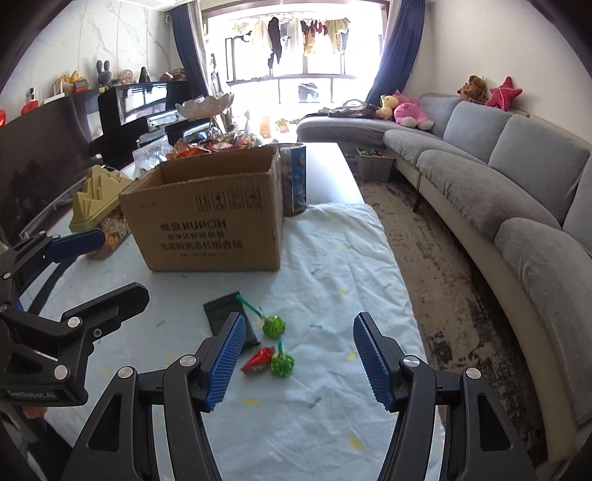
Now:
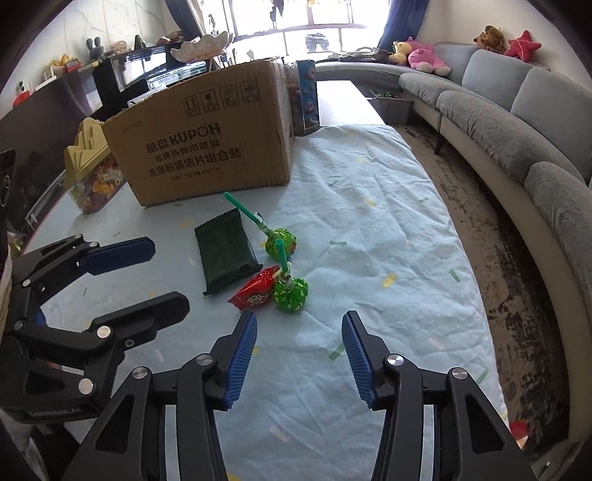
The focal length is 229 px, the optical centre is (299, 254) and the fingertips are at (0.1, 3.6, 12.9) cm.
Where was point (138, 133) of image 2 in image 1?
[154, 212]
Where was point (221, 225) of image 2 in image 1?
[225, 305]
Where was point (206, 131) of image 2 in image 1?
[214, 224]
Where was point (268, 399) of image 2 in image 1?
[266, 433]
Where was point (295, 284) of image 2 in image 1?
[285, 359]
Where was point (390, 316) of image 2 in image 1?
[351, 380]
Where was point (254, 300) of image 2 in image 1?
[256, 369]
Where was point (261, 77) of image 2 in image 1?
[263, 188]
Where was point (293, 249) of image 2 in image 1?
[283, 331]
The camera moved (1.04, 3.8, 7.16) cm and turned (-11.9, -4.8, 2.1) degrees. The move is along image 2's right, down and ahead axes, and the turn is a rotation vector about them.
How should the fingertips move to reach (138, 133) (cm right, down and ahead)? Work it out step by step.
Match in image 1: (154, 212)
Lens distortion: too large to triangulate
Depth by eye ≈ 19.0 cm
Right of the camera ≈ -18.9 cm
Down from the camera ≈ -14.4 cm
Offset = (right, down, depth) - fingertips = (-18.9, -14.4, 19.0) - (0.1, 3.6, 12.9) = (-19.0, -18.0, 6.1) cm
Between the fingers? no
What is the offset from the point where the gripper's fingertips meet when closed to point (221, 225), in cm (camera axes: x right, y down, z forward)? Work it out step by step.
Match in image 1: (225, 305)
Lens distortion: too large to triangulate
Depth by eye ≈ 22.0 cm
Right of the camera ≈ -7.9 cm
Down from the camera ≈ -3.0 cm
Offset = (right, down, depth) - fingertips = (-7.9, -3.0, 22.0) - (0.1, 3.6, 12.9) = (-8.0, -6.6, 9.1) cm
Between the fingers? no
